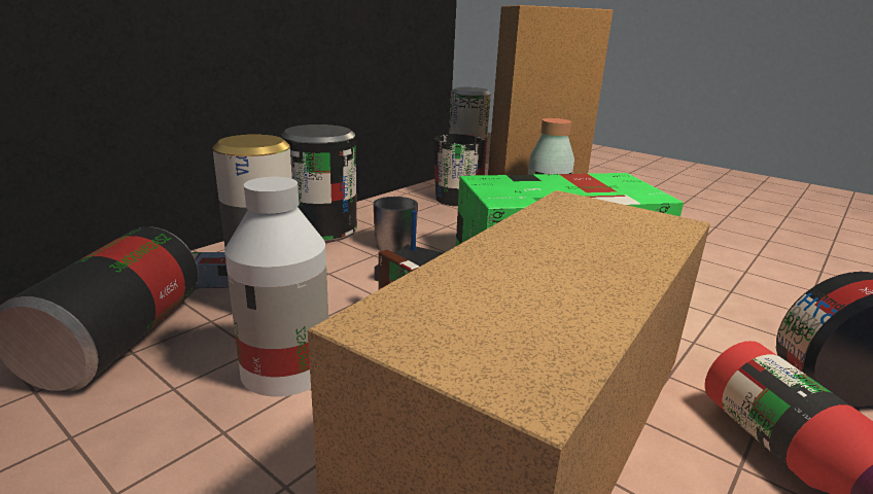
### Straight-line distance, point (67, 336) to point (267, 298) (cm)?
about 11.6 cm

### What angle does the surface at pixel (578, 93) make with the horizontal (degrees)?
about 90°

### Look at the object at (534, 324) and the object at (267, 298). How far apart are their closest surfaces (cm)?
about 7.7 cm

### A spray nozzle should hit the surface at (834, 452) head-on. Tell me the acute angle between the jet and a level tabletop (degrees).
about 30°

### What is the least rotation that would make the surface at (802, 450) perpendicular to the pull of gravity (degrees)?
about 80°

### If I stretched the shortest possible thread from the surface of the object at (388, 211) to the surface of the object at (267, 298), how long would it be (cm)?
about 17.1 cm

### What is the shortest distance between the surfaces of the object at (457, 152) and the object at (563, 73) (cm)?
about 1.3 cm

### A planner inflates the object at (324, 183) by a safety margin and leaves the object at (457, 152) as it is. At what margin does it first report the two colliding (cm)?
about 12.8 cm

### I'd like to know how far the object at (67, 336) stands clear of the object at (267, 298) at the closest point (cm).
about 6.5 cm

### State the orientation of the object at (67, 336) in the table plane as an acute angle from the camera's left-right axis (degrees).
about 83°

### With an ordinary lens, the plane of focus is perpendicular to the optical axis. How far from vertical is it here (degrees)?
about 23°

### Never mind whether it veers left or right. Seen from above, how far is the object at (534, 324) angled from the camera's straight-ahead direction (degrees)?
about 34°

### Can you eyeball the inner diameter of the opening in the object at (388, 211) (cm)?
about 3.9 cm

